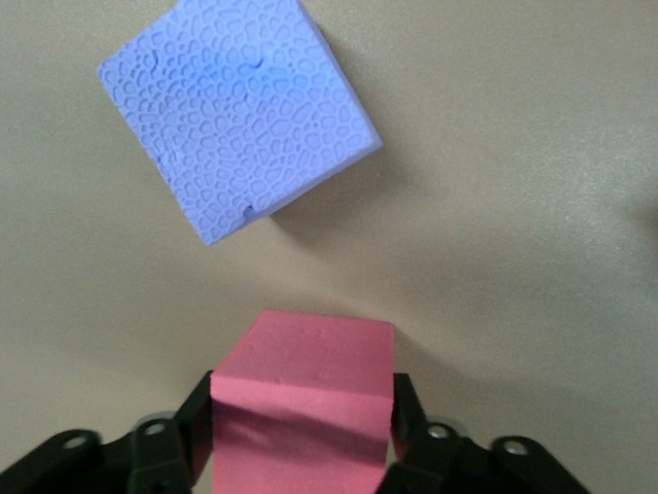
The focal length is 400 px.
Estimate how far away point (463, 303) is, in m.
0.17
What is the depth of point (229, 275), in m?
0.18
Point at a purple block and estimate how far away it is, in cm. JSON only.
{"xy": [233, 93], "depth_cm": 10.7}
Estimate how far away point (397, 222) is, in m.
0.17
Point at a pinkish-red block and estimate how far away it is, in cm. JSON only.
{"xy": [302, 388], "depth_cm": 12.6}
